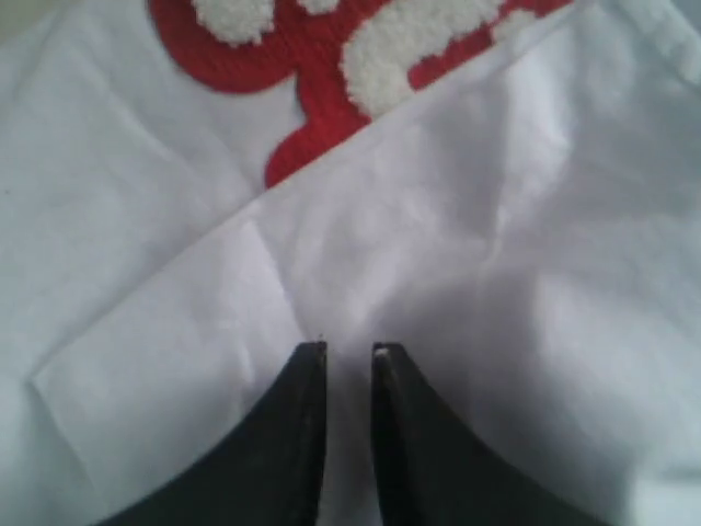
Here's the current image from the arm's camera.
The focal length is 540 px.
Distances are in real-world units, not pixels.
The estimated distance from pixel column 107, row 230 to pixel column 179, row 111 is 0.035 meters.
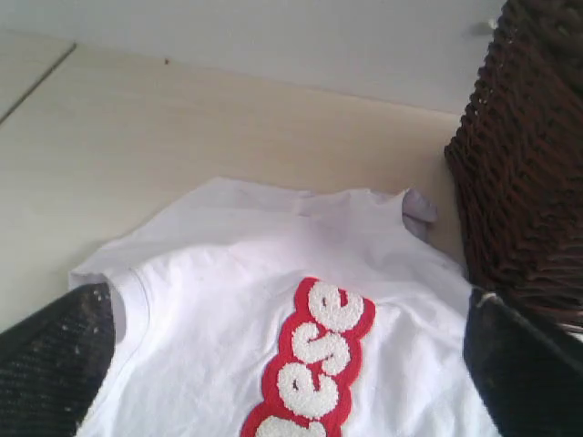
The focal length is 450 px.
The estimated distance from pixel column 358, row 130 to pixel column 314, row 198 is 0.151 meters.
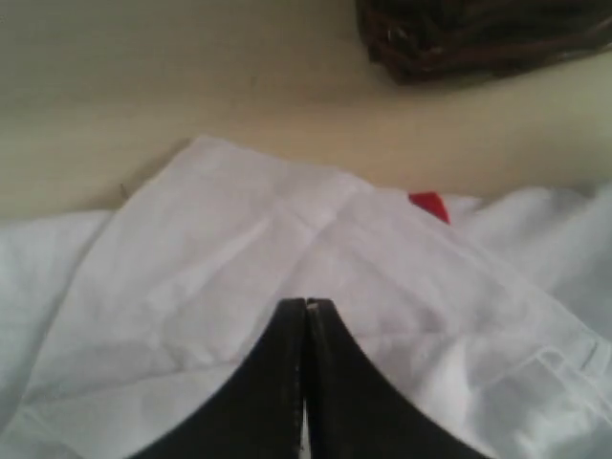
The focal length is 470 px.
The estimated distance from pixel column 254, row 47 to pixel column 273, row 86 is 0.019 meters.
